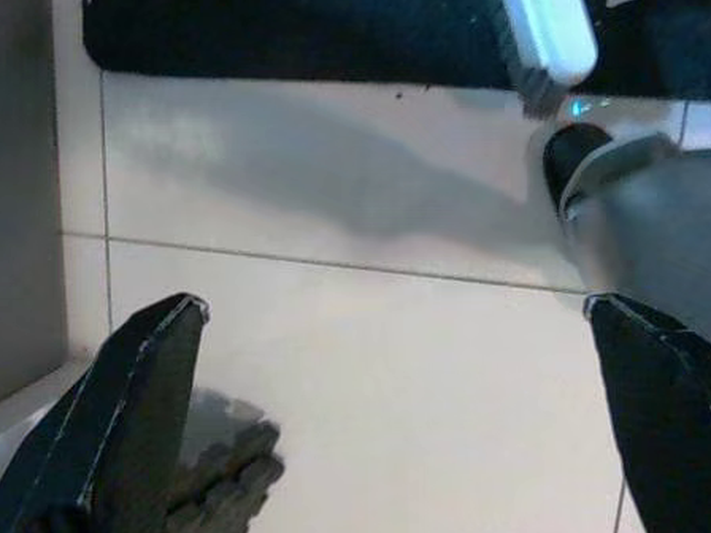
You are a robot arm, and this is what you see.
- Can you tell me whether the spot at column 491, row 184 or the spot at column 91, row 226 is closer to the camera?
- I'd say the spot at column 491, row 184.
- From where this photo was taken, how far away is the spot at column 267, row 275?
- The spot at column 267, row 275 sits about 68.7 centimetres away.
- depth from camera for the spot at column 607, row 319
- Close to 11.1 centimetres.
- What's the range from the camera to the spot at column 294, row 395?
- 72.0 centimetres from the camera.
